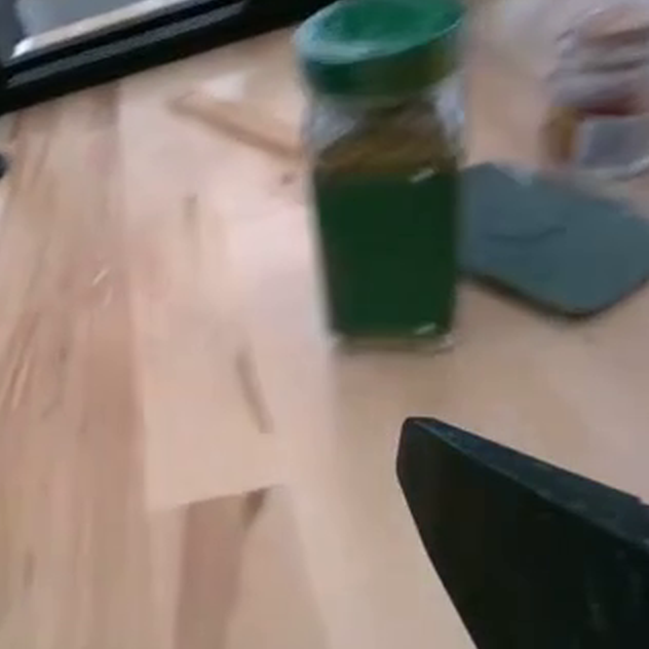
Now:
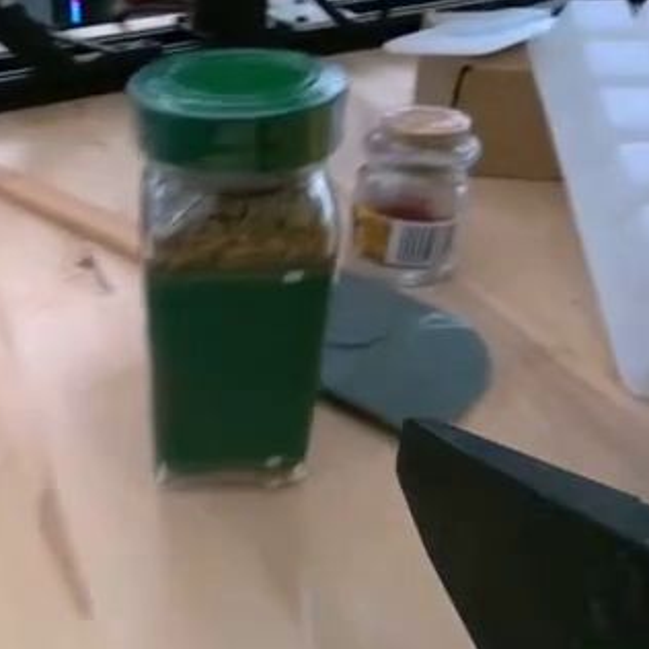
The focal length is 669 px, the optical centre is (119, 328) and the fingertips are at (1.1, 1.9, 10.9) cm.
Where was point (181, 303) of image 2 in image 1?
[335, 203]
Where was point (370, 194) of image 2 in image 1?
[565, 96]
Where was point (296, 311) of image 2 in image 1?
[428, 204]
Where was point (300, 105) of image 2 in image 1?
[422, 40]
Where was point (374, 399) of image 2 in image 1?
[531, 282]
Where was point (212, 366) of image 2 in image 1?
[364, 251]
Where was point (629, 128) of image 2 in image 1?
out of view
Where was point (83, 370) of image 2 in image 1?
[282, 264]
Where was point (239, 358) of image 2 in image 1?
[385, 243]
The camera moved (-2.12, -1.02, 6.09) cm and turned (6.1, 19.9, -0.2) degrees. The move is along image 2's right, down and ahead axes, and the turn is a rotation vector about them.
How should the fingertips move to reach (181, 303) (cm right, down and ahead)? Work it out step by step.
In image 1: (335, 203)
Lens distortion: small
Corrected for the turn = (335, 203) rotated by (-6.1, -19.9, 0.2) degrees = (94, 281)
Shift in x = 94 - 181 = -87 px
Pixels from centre = 94 - 119 = -25 px
Depth = (focal length · move right - pixels from centre · move ahead) / shift = (669 · (-2.12) - (-25) · 6.09) / (-87) = (-1418.28 - (-152.25)) / (-87) = -1266.03 / (-87) = 14.6 cm
Right of the camera = (x - centre x) · depth / focal length = (181 - 119) · 14.6 / 669 = 1.4 cm
Down from the camera = (y - centre y) · depth / focal length = (303 - 328) · 14.6 / 669 = -0.5 cm
Offset = (right, down, depth) - fingertips = (1.4, -0.5, 14.6) - (1.1, 1.9, 10.9) = (0.3, -2.4, 3.7) cm
Between the fingers? no
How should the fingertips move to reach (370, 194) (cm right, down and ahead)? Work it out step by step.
In image 1: (565, 96)
Lens distortion: small
Corrected for the turn = (565, 96) rotated by (-6.1, -19.9, 0.2) degrees = (276, 201)
Shift in x = 276 - 370 = -94 px
Pixels from centre = 276 - 119 = 157 px
Depth = (focal length · move right - pixels from centre · move ahead) / shift = (669 · (-2.12) - 157 · 6.09) / (-94) = (-1418.28 - 956.13) / (-94) = -2374.41 / (-94) = 25.3 cm
Right of the camera = (x - centre x) · depth / focal length = (370 - 119) · 25.3 / 669 = 9.5 cm
Down from the camera = (y - centre y) · depth / focal length = (194 - 328) · 25.3 / 669 = -5.1 cm
Offset = (right, down, depth) - fingertips = (9.5, -5.1, 25.3) - (1.1, 1.9, 10.9) = (8.4, -7.0, 14.4) cm
Between the fingers? no
